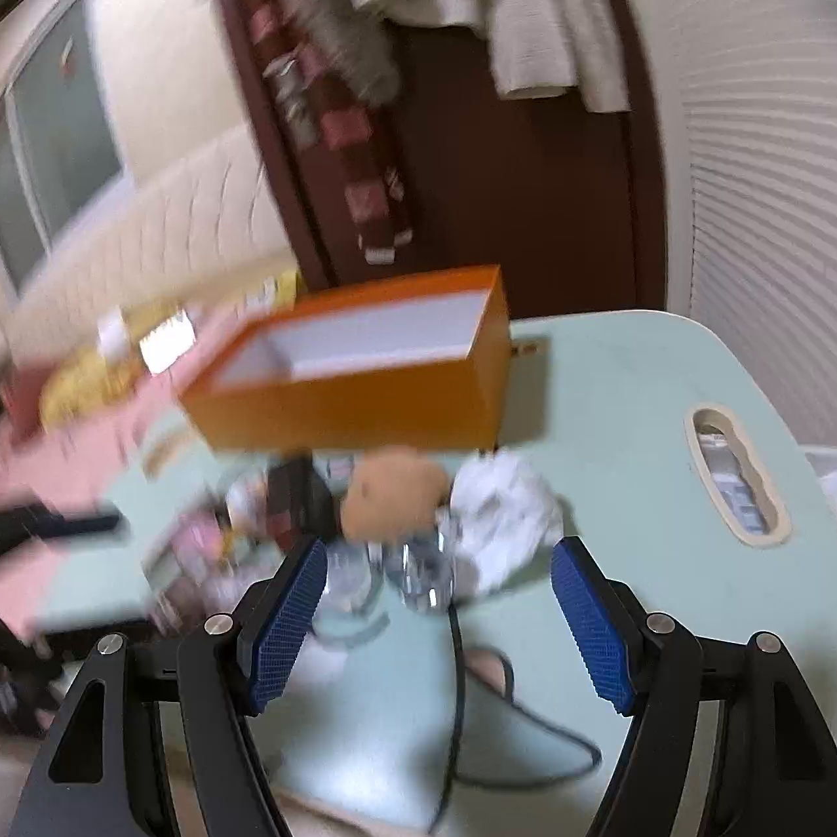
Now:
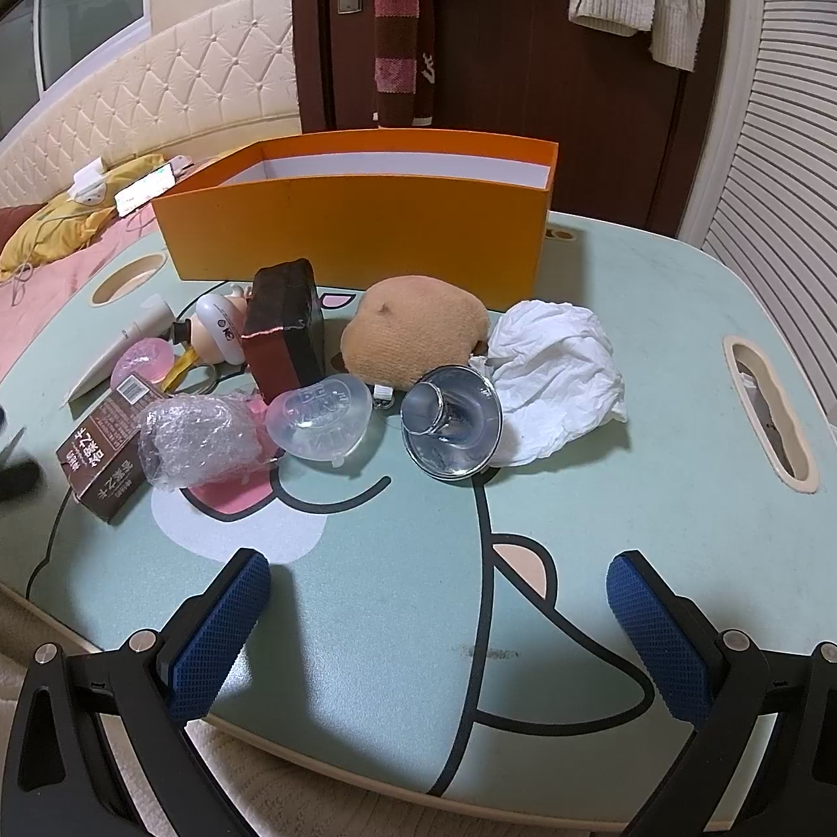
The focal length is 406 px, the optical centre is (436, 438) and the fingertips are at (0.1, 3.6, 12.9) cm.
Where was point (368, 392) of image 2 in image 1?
[364, 553]
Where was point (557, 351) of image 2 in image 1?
[495, 501]
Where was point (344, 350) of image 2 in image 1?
[342, 524]
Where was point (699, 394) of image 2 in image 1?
[655, 483]
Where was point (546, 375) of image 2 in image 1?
[493, 518]
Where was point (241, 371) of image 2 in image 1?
[270, 541]
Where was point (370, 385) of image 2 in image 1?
[366, 545]
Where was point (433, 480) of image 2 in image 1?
[417, 614]
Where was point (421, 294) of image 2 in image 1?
[389, 476]
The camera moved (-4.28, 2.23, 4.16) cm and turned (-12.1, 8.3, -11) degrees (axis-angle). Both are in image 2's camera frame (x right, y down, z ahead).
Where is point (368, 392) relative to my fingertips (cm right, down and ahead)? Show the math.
Same point in image 1: (364, 553)
Lens distortion: small
With the camera's turn undone = (364, 553) rotated by (12.1, -8.3, 11) degrees = (292, 446)
Disparity in x = 292 - 368 = -76 px
Pixels from centre = 292 - 436 = -144 px
Depth = (focal length · move right - pixels from centre · move ahead) / disparity = (406 · (-4.28) - (-144) · 4.16) / (-76) = (-1737.68 - (-599.04)) / (-76) = -1138.64 / (-76) = 15.0 cm
Right of the camera = (x - centre x) · depth / focal length = (368 - 436) · 15.0 / 406 = -2.5 cm
Down from the camera = (y - centre y) · depth / focal length = (392 - 438) · 15.0 / 406 = -1.7 cm
From the fingertips = (right, down, depth) - fingertips = (-2.5, -1.7, 15.0) - (0.1, 3.6, 12.9) = (-2.6, -5.3, 2.1) cm
Between the fingers? no
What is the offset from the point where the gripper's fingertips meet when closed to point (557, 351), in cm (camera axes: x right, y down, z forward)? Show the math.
Same point in image 1: (495, 501)
Lens distortion: small
With the camera's turn undone = (495, 501) rotated by (12.1, -8.3, 11) degrees = (431, 419)
Disparity in x = 431 - 557 = -126 px
Pixels from centre = 431 - 436 = -5 px
Depth = (focal length · move right - pixels from centre · move ahead) / disparity = (406 · (-4.28) - (-5) · 4.16) / (-126) = (-1737.68 - (-20.8)) / (-126) = -1716.88 / (-126) = 13.6 cm
Right of the camera ≈ 4.3 cm
Down from the camera ≈ -3.1 cm
From the fingertips = (right, down, depth) - fingertips = (4.3, -3.1, 13.6) - (0.1, 3.6, 12.9) = (4.2, -6.7, 0.7) cm
Between the fingers? no
